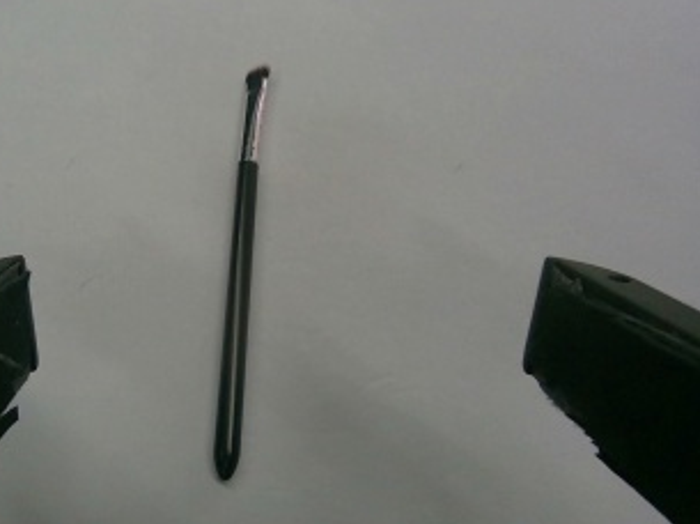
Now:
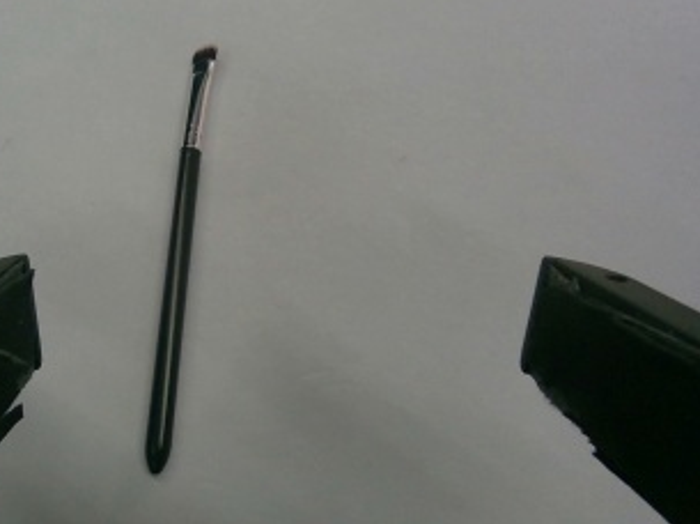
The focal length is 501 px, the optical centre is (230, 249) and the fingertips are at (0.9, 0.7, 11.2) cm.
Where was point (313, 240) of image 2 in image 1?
[373, 247]
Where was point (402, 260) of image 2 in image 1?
[467, 265]
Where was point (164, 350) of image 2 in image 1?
[228, 357]
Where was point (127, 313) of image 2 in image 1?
[190, 321]
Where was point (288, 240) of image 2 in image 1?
[348, 248]
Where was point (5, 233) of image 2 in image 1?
[70, 246]
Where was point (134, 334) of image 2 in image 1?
[198, 341]
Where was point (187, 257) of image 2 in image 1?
[249, 266]
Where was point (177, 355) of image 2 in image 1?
[243, 362]
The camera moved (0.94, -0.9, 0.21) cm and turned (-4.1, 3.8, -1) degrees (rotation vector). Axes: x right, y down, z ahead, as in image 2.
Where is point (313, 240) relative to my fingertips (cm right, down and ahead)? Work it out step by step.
Same point in image 1: (373, 247)
Lens distortion: small
Corrected for the turn = (373, 247) rotated by (4.1, -3.8, 1) degrees = (338, 214)
Shift in y = 214 − 240 = -26 px
Pixels from centre = 214 − 249 = -35 px
Depth = (focal length × move down − pixels from centre × move ahead) / shift = (501 × (-0.9) − (-35) × 0.21) / (-26) = (-450.9 − (-7.35)) / (-26) = -443.55 / (-26) = 17.1 cm
Right of the camera = (x − centre x) × depth / focal length = (313 − 230) × 17.1 / 501 = 2.8 cm
Down from the camera = (y − centre y) × depth / focal length = (240 − 249) × 17.1 / 501 = -0.3 cm
From the fingertips = (right, down, depth) − fingertips = (2.8, -0.3, 17.1) − (0.9, 0.7, 11.2) = (1.9, -1.0, 5.9) cm
Would closing now pinch that exact spot? no
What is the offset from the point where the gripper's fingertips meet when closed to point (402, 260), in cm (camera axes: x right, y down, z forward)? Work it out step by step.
Same point in image 1: (467, 265)
Lens distortion: small
Corrected for the turn = (467, 265) rotated by (4.1, -3.8, 1) degrees = (428, 233)
Shift in y = 233 − 260 = -27 px
Pixels from centre = 233 − 249 = -16 px
Depth = (focal length × move down − pixels from centre × move ahead) / shift = (501 × (-0.9) − (-16) × 0.21) / (-27) = (-450.9 − (-3.36)) / (-27) = -447.54 / (-27) = 16.6 cm
Right of the camera = (x − centre x) × depth / focal length = (402 − 230) × 16.6 / 501 = 5.7 cm
Down from the camera = (y − centre y) × depth / focal length = (260 − 249) × 16.6 / 501 = 0.4 cm
From the fingertips = (right, down, depth) − fingertips = (5.7, 0.4, 16.6) − (0.9, 0.7, 11.2) = (4.8, -0.3, 5.4) cm
Would closing now pinch that exact spot? no
